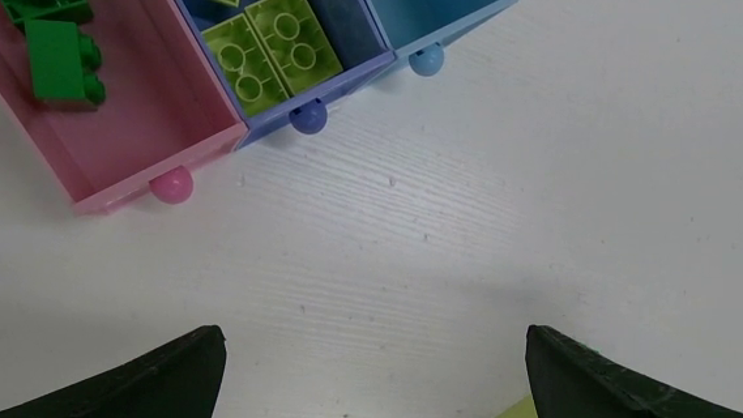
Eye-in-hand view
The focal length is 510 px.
The remaining forward travel before the fingers are even with the green brick near <287, 26> is 18.7 cm.
Relative to my fingers, the small dark green lego near <64, 55> is on my left.
The left/right displacement of the green brick near <287, 26> relative to the tool tip is 4.7 cm to the left.
Along the gripper's pointing direction, the small dark green lego near <64, 55> lies ahead of the fingertips by 13.0 cm.
